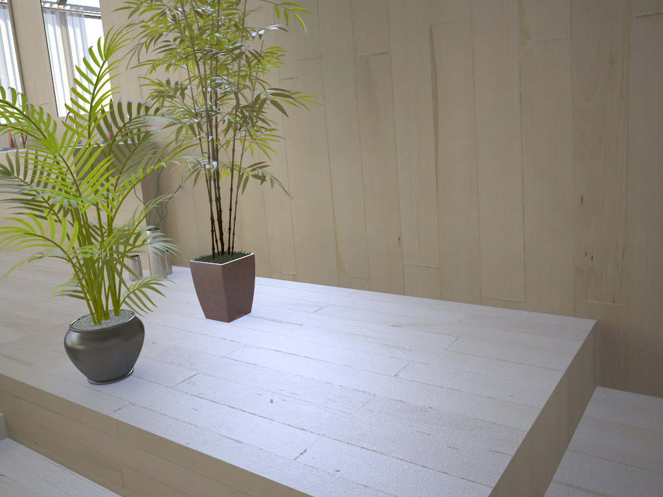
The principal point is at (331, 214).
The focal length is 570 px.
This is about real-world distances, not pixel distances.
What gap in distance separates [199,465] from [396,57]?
68.9 inches

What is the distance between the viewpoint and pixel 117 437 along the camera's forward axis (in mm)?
1703

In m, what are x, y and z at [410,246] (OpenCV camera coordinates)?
(0.35, 0.14, 2.57)

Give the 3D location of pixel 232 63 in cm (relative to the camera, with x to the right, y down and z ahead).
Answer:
(-42, -64, 244)

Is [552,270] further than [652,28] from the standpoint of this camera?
Yes

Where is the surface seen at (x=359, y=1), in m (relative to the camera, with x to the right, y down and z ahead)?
(0.12, -0.93, 2.50)

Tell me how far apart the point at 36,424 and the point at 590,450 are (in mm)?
1851

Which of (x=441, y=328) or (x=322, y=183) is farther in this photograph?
(x=322, y=183)

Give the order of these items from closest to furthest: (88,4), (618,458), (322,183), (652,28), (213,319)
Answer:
(618,458) → (652,28) → (213,319) → (322,183) → (88,4)

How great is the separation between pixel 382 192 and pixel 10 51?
319 centimetres

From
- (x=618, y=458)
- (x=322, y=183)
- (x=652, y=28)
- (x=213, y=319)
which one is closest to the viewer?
(x=618, y=458)

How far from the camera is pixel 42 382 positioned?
1982 millimetres

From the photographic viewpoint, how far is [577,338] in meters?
2.01

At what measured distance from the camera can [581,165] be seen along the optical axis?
82.8 inches

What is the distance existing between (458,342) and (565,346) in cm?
36

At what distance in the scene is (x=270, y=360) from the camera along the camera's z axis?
2026 millimetres

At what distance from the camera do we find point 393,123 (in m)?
2.52

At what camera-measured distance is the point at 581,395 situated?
77.6 inches

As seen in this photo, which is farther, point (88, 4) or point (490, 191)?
point (88, 4)

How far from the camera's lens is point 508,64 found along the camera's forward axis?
219 centimetres

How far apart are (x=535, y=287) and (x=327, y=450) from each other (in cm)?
121

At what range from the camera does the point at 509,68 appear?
2.19m

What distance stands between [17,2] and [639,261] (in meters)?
4.21
